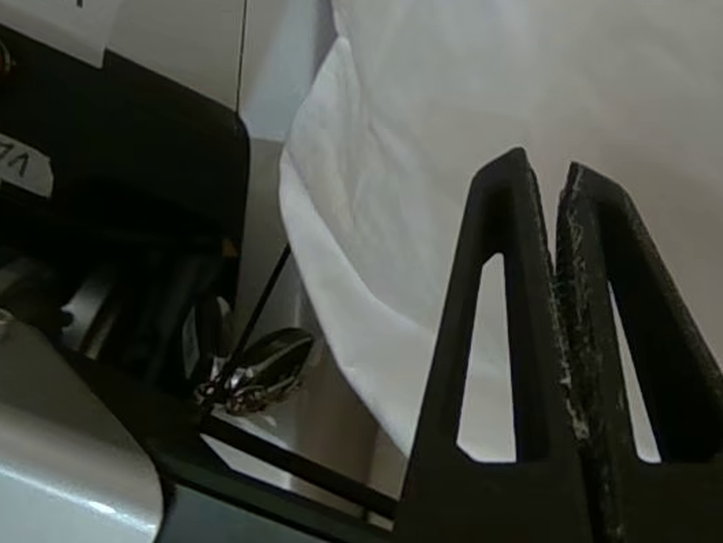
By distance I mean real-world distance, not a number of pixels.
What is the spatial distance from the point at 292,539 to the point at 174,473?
36mm

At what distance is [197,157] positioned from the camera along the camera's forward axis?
44.4cm

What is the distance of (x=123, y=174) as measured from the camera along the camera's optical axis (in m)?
0.456

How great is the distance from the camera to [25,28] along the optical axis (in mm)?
441

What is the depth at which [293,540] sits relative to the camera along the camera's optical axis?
0.796 ft

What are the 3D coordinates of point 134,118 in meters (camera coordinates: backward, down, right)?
(-0.444, -0.075, -0.108)

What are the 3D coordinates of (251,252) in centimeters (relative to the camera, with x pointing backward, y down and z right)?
(-46.5, -1.0, -5.4)

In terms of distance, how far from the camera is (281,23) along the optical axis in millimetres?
421

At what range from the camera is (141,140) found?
1.467 ft

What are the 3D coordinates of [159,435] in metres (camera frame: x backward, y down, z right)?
(-0.260, 0.045, -0.055)

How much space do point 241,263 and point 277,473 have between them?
0.214 metres

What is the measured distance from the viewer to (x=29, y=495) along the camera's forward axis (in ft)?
0.776

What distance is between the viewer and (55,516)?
236mm

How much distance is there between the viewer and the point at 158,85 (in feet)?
1.434
